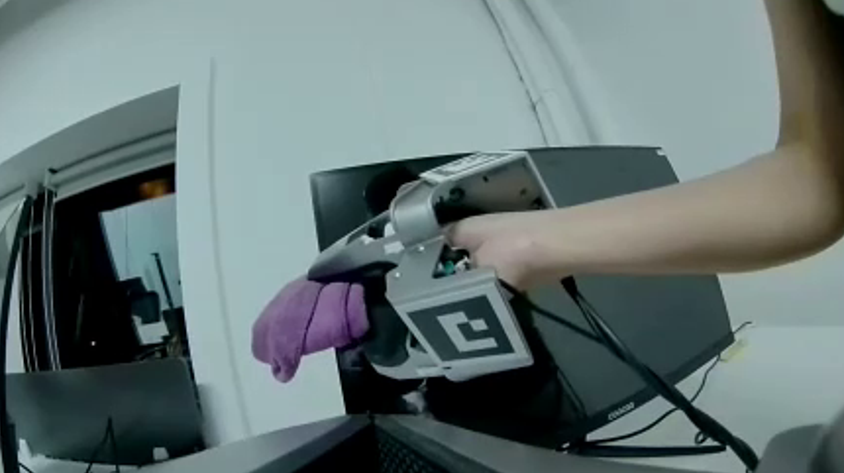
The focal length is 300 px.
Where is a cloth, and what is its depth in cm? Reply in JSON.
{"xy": [311, 316], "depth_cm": 21.9}
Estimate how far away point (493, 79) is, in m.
0.86
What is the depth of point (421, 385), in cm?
28.9
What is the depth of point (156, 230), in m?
0.87
